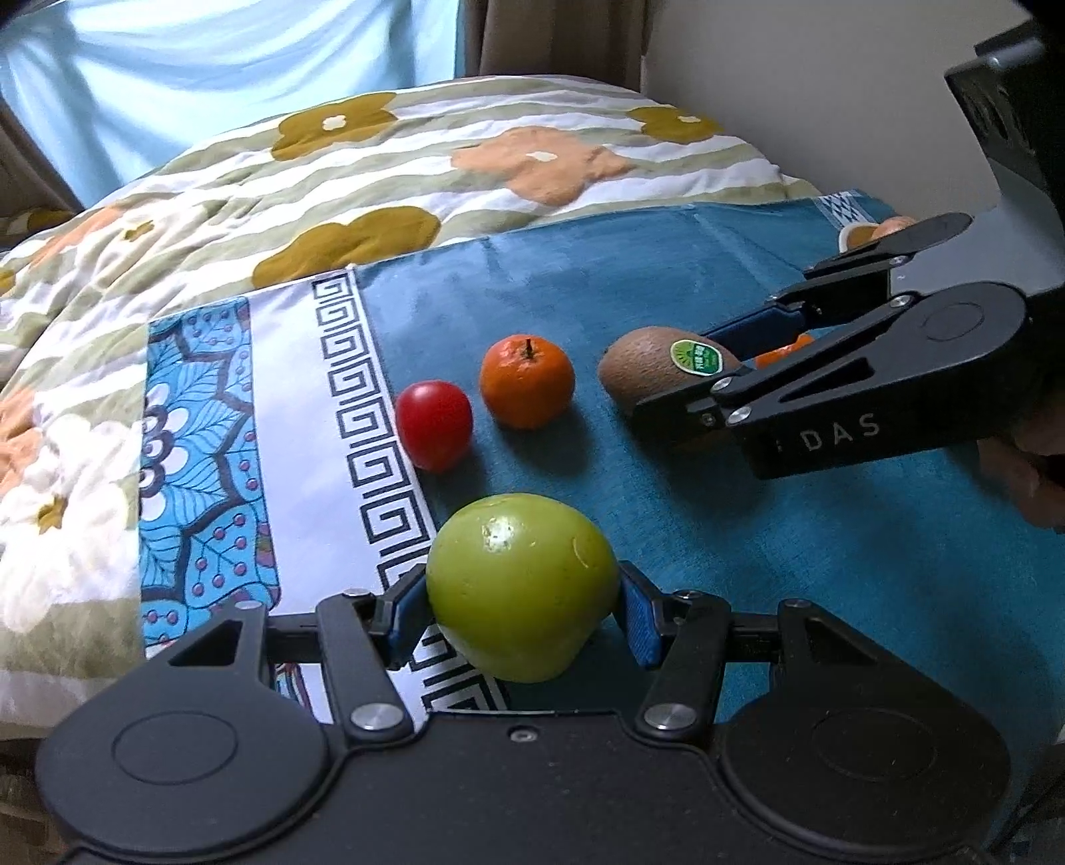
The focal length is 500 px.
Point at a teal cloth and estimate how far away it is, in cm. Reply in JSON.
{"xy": [907, 547], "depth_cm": 18.2}
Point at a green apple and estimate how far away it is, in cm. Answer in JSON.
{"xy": [519, 571], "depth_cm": 11.4}
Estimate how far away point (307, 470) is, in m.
0.192
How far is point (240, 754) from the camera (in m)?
0.047
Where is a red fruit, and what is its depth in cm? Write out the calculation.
Location: (434, 416)
Endpoints: (433, 380), (433, 472)
Span in pixels = 472 - 380 = 92 px
Actual span ≈ 3.5 cm
Depth = focal length · actual span / span in pixels = 500 · 3.5 / 92 = 19.0 cm
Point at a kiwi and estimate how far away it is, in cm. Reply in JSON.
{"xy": [638, 367], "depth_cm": 18.9}
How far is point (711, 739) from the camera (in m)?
0.059
